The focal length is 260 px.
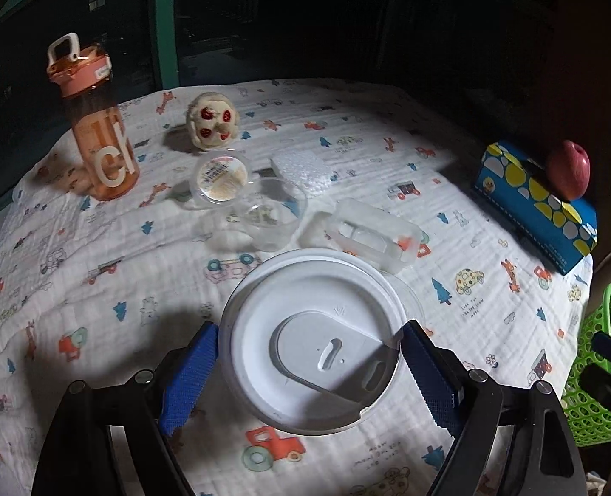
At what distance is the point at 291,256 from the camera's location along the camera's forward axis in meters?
0.117

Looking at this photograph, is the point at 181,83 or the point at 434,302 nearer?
the point at 434,302

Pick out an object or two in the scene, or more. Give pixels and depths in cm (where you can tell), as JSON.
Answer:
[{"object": "orange bottle", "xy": [97, 127]}, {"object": "small plush toy", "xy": [212, 127], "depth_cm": 32.0}, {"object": "clear cup", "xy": [267, 216]}, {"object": "apple", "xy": [569, 170]}, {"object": "blue box", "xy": [535, 207]}, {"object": "clear rectangular tray", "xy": [375, 237]}]

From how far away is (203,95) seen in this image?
313 millimetres

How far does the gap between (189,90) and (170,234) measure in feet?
1.174

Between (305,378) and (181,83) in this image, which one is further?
(181,83)

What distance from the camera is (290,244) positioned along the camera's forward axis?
0.260 meters

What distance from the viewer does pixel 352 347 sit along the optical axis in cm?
10.7

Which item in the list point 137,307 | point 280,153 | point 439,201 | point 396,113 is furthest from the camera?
point 396,113

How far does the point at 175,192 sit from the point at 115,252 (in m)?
0.110

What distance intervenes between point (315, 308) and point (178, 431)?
14.9 centimetres

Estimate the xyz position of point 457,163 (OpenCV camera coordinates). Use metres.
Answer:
(0.278, -0.156, 0.403)

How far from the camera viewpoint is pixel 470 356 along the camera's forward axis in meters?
0.190

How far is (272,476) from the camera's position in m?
0.128

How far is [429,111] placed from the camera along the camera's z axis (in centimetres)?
57.4

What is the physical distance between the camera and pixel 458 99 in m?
0.538

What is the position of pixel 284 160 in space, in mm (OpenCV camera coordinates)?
(-25, -106, 302)

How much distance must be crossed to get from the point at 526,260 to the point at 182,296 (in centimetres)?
42.1
